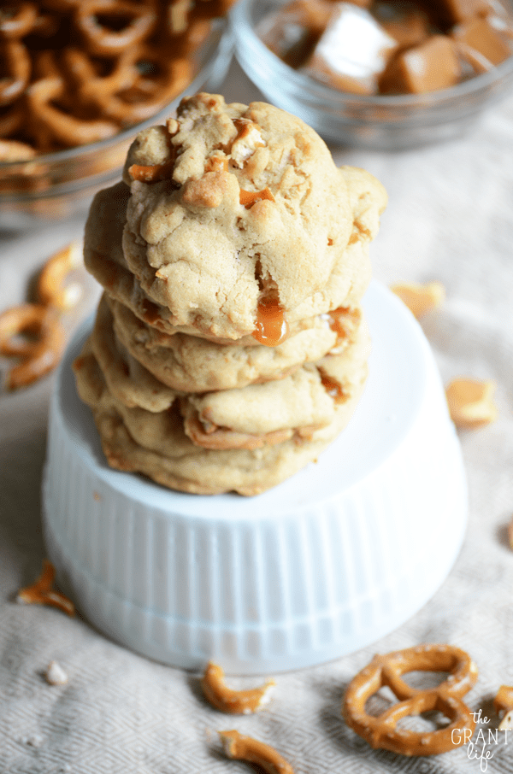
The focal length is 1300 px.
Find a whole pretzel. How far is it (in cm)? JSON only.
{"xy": [412, 699], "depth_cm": 39.6}
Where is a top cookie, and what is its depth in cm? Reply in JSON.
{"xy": [233, 214], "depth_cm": 34.4}
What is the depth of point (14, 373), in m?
0.507
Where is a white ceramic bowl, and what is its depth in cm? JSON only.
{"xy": [269, 539], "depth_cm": 39.0}
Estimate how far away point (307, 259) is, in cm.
34.4
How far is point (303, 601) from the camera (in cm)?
40.3
